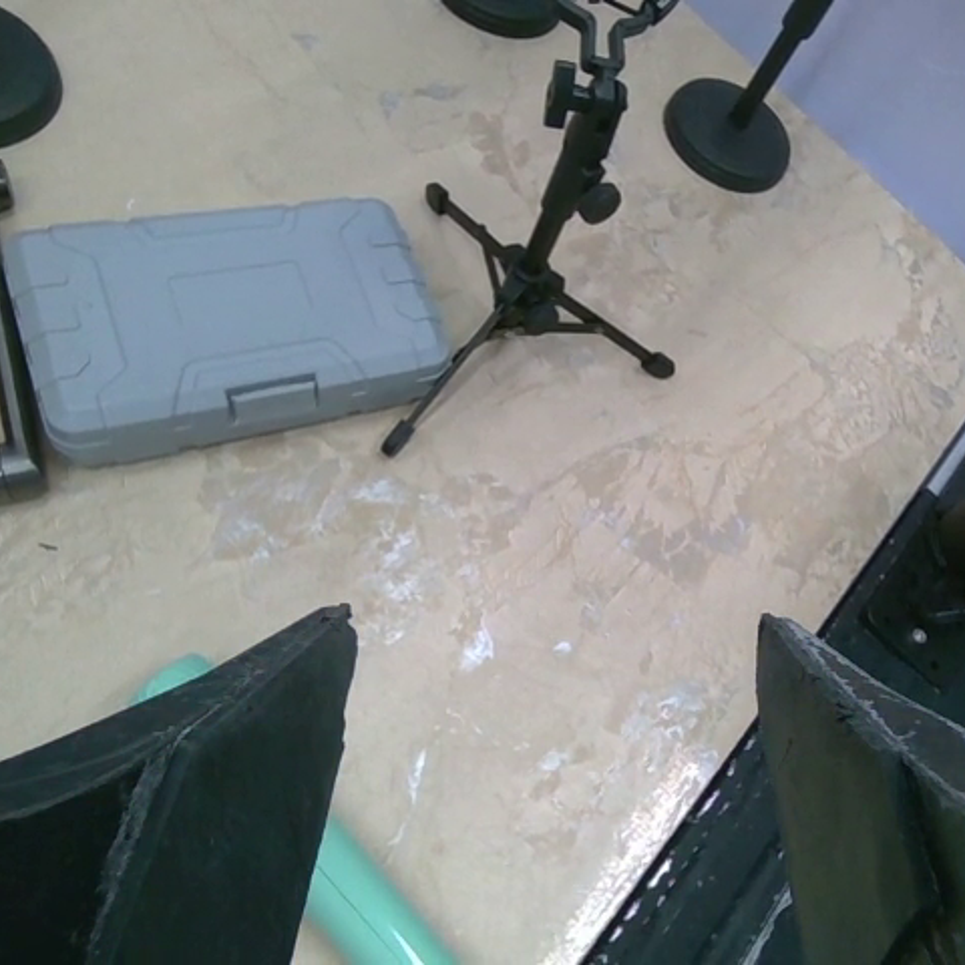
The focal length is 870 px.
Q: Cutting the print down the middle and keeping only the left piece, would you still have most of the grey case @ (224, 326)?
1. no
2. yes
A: 2
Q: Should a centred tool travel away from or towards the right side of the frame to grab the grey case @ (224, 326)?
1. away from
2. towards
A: 1
